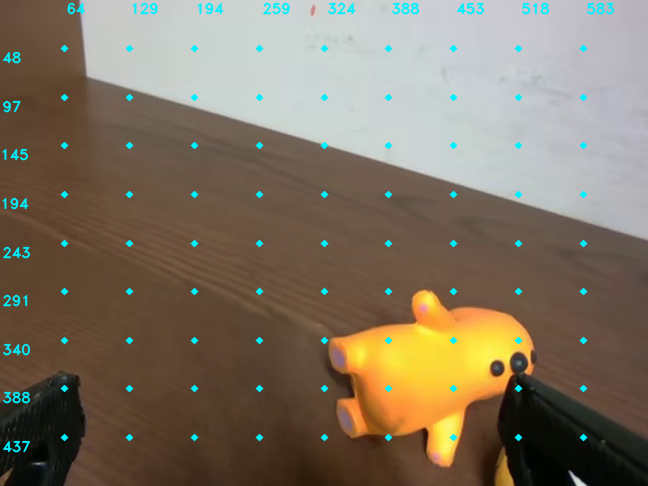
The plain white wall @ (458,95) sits 56 cm from the camera.
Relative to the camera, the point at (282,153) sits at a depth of 58 cm.
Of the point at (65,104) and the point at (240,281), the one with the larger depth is the point at (65,104).
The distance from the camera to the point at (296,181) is 53 cm.
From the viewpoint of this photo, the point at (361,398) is 25 cm away.
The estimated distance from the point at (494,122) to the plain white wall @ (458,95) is 6 cm.
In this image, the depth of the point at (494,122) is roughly 56 cm.
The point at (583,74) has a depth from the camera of 51 cm.
